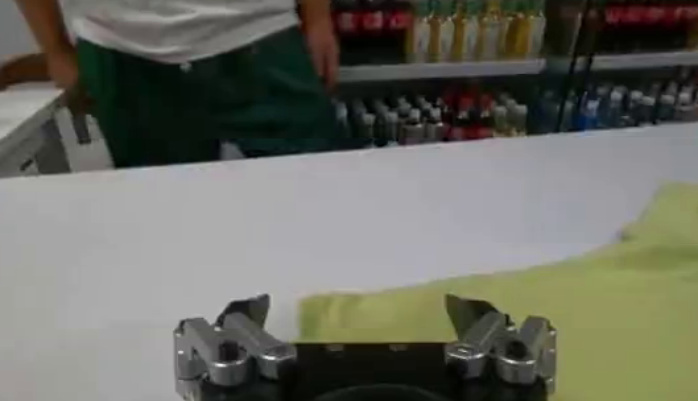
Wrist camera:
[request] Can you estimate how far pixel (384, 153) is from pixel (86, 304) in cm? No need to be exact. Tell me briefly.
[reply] 34 centimeters or so.
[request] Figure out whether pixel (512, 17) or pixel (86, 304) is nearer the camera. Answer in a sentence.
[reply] Pixel (86, 304) is closest.
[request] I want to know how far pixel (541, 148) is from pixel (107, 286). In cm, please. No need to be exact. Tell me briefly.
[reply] Around 49 centimeters.
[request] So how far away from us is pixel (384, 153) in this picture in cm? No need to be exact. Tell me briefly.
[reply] Somewhere near 52 centimeters.
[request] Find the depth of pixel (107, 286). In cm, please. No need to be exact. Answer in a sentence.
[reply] It's about 31 centimeters away.
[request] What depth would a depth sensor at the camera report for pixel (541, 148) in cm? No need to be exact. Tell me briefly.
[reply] About 54 centimeters.
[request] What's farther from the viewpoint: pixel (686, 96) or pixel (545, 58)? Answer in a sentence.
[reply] I'd go with pixel (686, 96).
